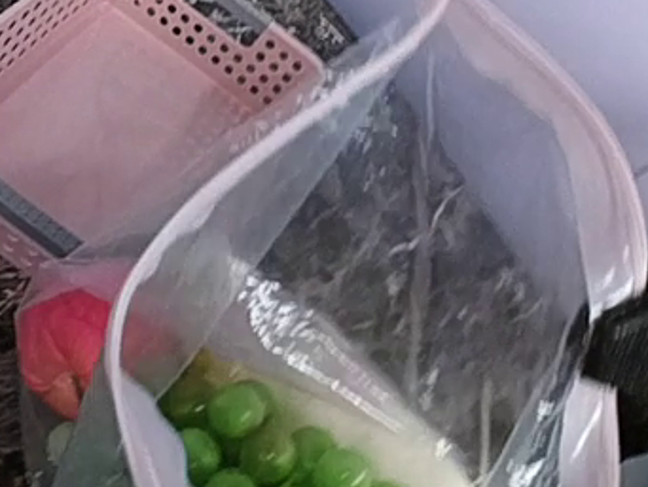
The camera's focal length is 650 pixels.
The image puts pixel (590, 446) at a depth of 5 in.
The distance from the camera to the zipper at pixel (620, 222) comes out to 5 in.
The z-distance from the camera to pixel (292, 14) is 28 in.
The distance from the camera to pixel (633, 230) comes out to 5 in.
